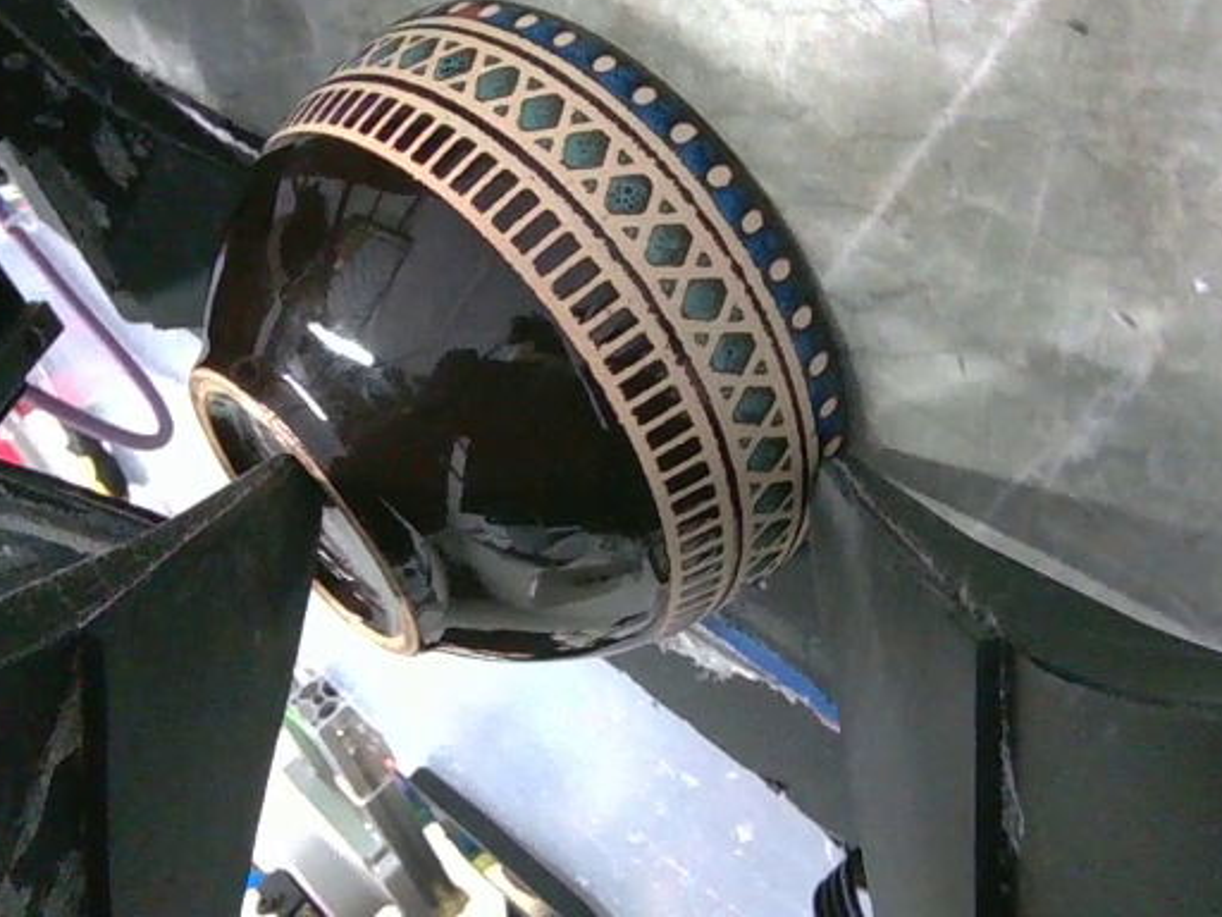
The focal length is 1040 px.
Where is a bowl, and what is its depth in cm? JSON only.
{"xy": [519, 330], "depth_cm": 12.7}
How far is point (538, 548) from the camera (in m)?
0.14
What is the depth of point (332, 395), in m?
0.13
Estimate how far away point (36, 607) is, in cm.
8.7
